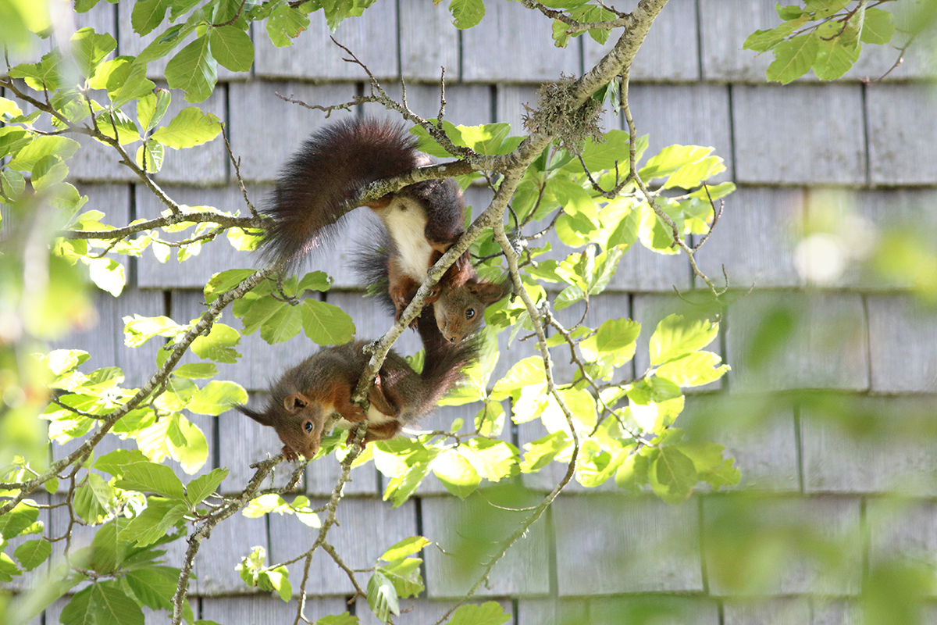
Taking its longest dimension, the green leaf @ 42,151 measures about 5.7 centimeters.
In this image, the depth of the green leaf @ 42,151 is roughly 95.9 centimeters.
